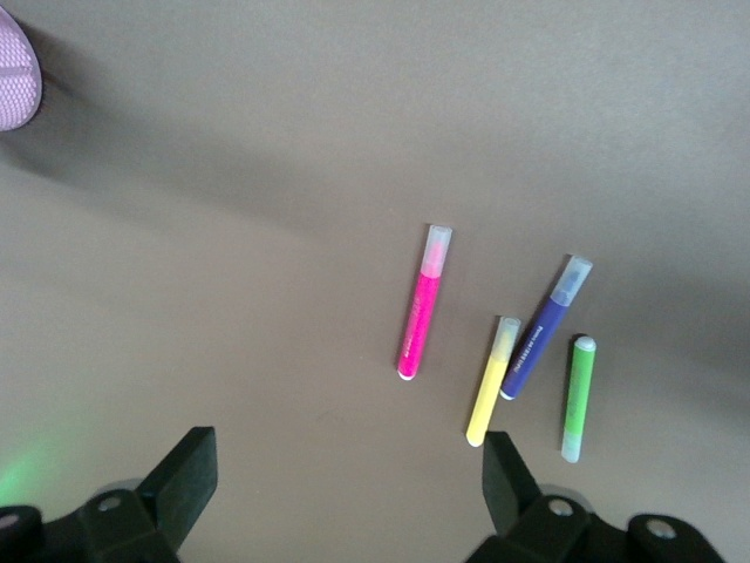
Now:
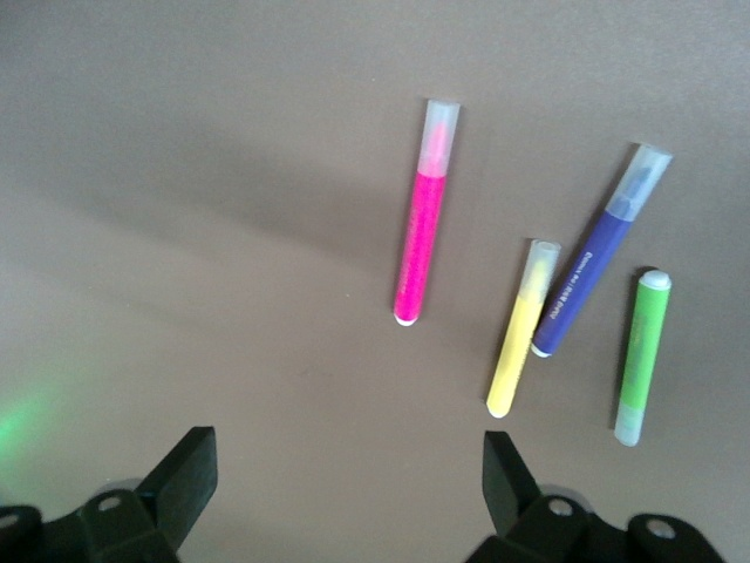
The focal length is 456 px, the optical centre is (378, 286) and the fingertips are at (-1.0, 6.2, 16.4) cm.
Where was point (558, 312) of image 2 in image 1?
[519, 367]
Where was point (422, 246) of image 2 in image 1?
[422, 324]
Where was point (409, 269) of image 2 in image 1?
[412, 339]
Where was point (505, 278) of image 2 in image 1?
[481, 344]
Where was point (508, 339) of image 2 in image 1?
[482, 387]
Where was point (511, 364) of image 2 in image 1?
[485, 405]
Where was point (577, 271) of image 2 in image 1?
[532, 339]
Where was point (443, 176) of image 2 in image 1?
[439, 276]
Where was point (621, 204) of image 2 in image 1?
[561, 294]
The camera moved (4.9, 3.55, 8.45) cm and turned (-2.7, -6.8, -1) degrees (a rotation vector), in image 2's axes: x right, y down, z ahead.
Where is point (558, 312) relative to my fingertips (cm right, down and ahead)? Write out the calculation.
Match in image 1: (519, 367)
Lens distortion: small
Corrected for the turn = (519, 367) rotated by (2.7, 6.8, 1) degrees = (578, 351)
Shift in y = 351 − 312 = 39 px
Pixels from centre = 351 − 286 = 65 px
Depth = (focal length × move down − pixels from centre × move ahead) / shift = (456 × 3.55 − 65 × 8.45) / 39 = (1618.8 − 549.25) / 39 = 1069.55 / 39 = 27.4 cm
Right of the camera = (x − centre x) × depth / focal length = (558 − 378) × 27.4 / 456 = 10.8 cm
Down from the camera = (y − centre y) × depth / focal length = (312 − 286) × 27.4 / 456 = 1.6 cm
From the fingertips = (right, down, depth) − fingertips = (10.8, 1.6, 27.4) − (-1.0, 6.2, 16.4) = (11.8, -4.6, 11.0) cm
Is that point where the fingertips would close? no
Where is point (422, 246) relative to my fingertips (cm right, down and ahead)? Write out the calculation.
Match in image 1: (422, 324)
Lens distortion: small
Corrected for the turn = (422, 324) rotated by (2.7, 6.8, 1) degrees = (477, 304)
Shift in y = 304 − 246 = 58 px
Pixels from centre = 304 − 286 = 18 px
Depth = (focal length × move down − pixels from centre × move ahead) / shift = (456 × 3.55 − 18 × 8.45) / 58 = (1618.8 − 152.1) / 58 = 1466.7 / 58 = 25.3 cm
Right of the camera = (x − centre x) × depth / focal length = (422 − 378) × 25.3 / 456 = 2.4 cm
Down from the camera = (y − centre y) × depth / focal length = (246 − 286) × 25.3 / 456 = -2.2 cm
From the fingertips = (right, down, depth) − fingertips = (2.4, -2.2, 25.3) − (-1.0, 6.2, 16.4) = (3.4, -8.4, 8.9) cm
Is that point where the fingertips would close? no
